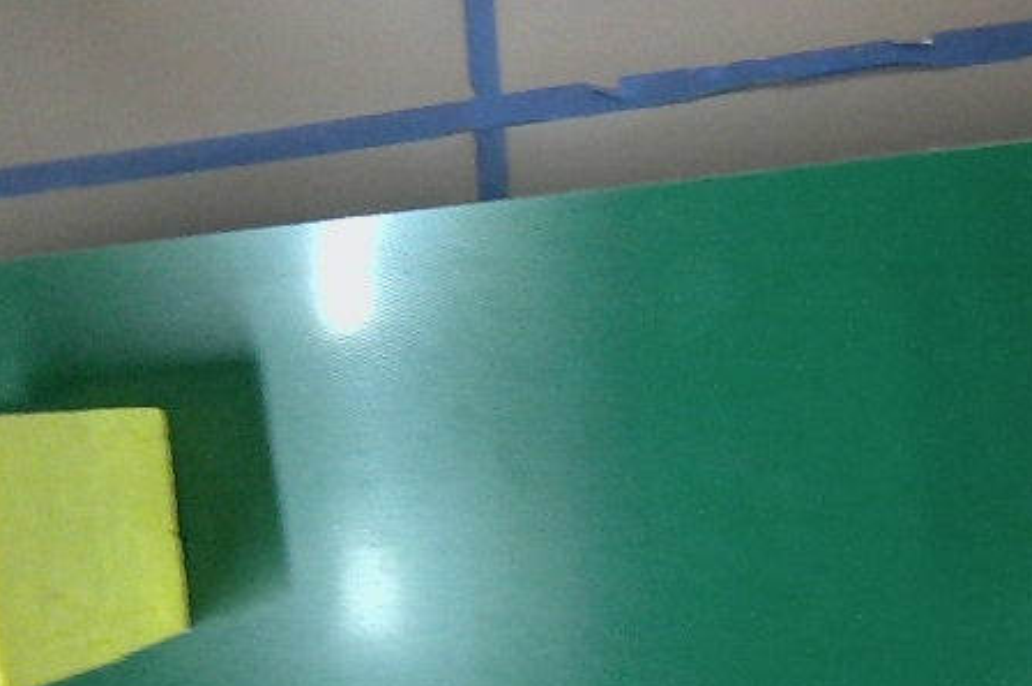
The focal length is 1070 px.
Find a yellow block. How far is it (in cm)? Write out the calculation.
Location: (40, 558)
Edges: (34, 413), (48, 684)
Apparent size = √((48 - 34)² + (684 - 413)²) = 271 px
Actual size ≈ 6.3 cm
Depth = focal length · actual size / apparent size = 1070 · 6.3 / 271 = 24.9 cm
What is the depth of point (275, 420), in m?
0.273
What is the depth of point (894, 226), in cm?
23.3
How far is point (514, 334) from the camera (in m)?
0.256
